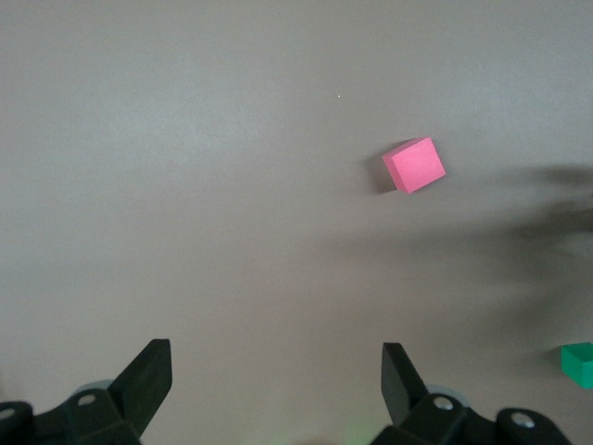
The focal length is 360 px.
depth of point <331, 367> 63.8 cm
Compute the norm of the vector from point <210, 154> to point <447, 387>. 57.7 cm
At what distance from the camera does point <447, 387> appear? 64.3 cm
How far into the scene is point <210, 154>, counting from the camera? 56.5 cm
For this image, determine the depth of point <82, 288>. 61.4 cm
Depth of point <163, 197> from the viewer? 57.9 cm
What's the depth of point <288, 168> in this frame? 56.8 cm
